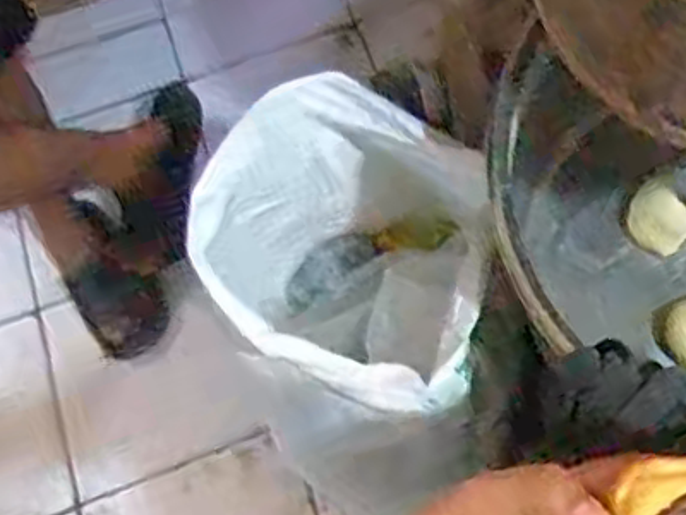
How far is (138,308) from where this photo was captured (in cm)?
164.0

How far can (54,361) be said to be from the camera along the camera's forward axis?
1660mm

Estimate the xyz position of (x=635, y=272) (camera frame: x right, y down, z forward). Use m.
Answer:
(0.330, 0.018, 1.077)

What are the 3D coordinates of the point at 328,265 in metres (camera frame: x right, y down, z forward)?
(-0.015, 0.008, 1.232)

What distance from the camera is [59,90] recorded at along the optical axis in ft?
6.217

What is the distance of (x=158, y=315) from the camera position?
1.628 meters

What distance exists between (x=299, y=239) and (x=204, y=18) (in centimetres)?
79.5

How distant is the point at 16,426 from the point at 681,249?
3.548 feet

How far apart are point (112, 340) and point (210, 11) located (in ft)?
1.996

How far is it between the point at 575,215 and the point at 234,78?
921 mm

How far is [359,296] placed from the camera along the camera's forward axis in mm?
1113

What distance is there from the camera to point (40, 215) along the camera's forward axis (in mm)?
1671

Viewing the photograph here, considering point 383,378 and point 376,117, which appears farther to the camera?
point 376,117

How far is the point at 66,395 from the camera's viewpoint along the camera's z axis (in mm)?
1639

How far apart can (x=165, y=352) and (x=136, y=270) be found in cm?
13.7

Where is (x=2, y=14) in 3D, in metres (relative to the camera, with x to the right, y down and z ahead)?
(-0.426, -0.313, 1.322)

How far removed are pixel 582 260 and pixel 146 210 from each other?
0.771m

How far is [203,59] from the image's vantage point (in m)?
1.840

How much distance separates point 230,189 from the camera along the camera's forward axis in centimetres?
103.5
